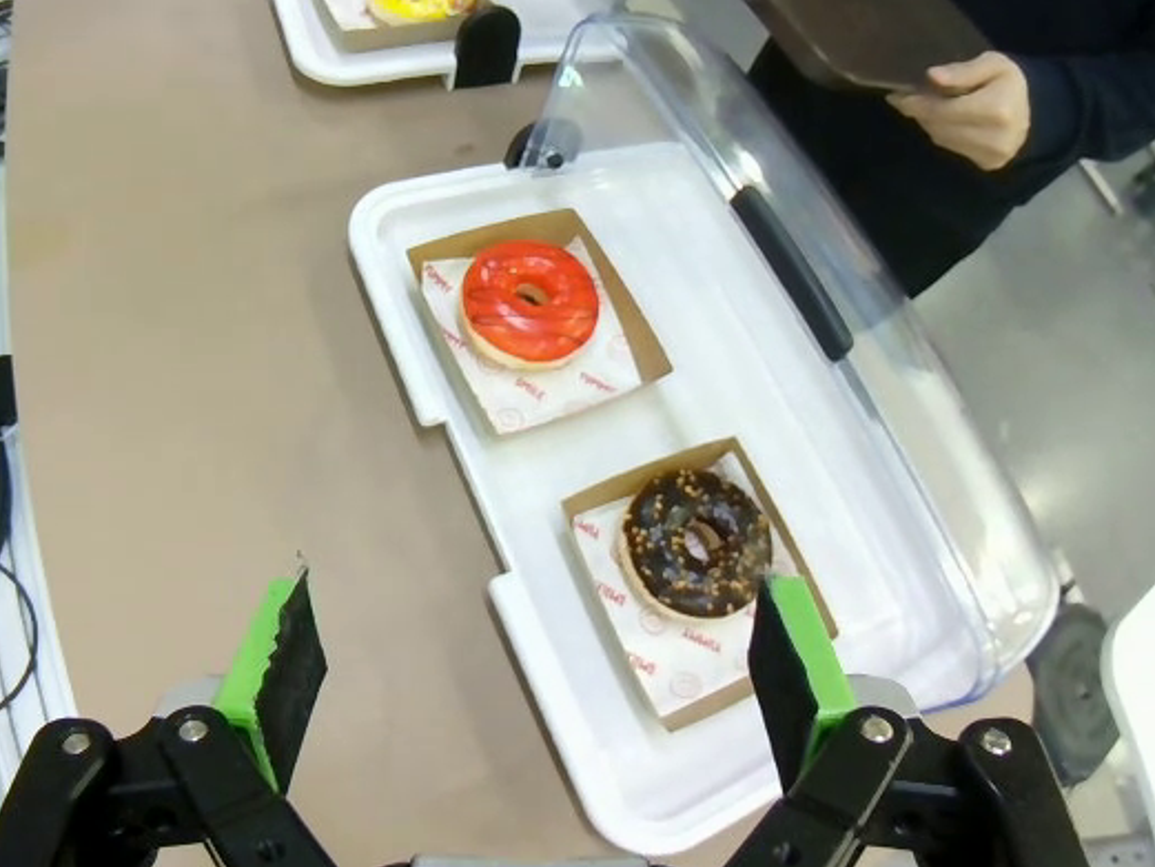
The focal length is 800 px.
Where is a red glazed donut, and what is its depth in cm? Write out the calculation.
Pixel: (528, 293)
Edges: (462, 304), (597, 304)
Apparent size = 597 - 462 = 135 px
Real size ≈ 8.7 cm
Distance from the camera = focal length * real size / apparent size = 800 * 8.7 / 135 = 51.6 cm
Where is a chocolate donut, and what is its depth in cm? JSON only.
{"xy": [697, 544], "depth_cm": 45.0}
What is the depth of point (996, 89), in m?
0.437
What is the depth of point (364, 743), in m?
0.391
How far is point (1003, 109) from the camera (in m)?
0.435
